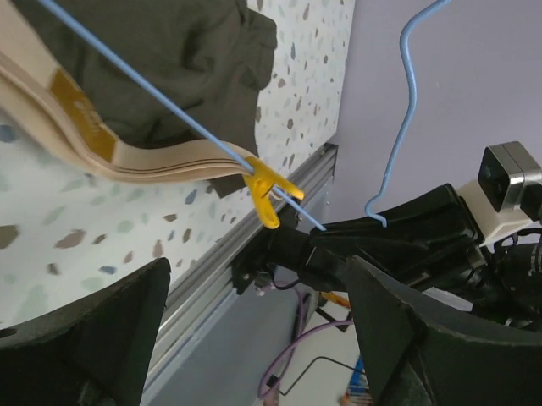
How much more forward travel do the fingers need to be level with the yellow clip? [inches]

3.1 in.

